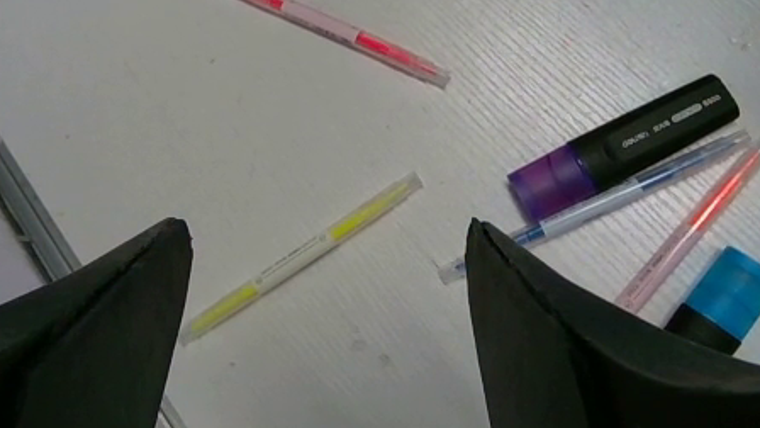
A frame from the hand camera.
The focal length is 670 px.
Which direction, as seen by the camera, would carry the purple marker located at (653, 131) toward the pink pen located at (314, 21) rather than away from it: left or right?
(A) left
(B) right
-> A
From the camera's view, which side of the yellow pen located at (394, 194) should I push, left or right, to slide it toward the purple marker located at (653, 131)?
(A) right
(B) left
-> B
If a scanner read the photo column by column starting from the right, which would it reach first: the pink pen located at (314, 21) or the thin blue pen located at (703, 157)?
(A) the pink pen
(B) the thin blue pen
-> B
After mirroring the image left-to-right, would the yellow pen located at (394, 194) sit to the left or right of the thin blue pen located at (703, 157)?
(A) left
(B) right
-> B
